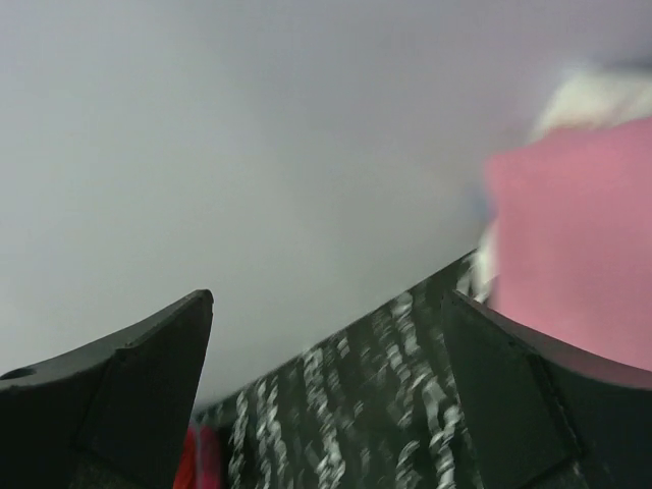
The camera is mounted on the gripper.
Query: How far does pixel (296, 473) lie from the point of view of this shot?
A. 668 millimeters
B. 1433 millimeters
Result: A
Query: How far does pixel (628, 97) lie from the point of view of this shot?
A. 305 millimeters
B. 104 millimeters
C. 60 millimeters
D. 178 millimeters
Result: A
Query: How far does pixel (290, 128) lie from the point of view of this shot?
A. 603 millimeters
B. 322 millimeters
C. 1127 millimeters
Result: B
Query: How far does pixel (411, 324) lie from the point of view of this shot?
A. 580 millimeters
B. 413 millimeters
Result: A
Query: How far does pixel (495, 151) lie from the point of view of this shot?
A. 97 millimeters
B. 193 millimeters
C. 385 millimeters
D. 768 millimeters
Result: C
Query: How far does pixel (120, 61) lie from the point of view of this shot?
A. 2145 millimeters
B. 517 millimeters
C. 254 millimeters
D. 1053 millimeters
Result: C
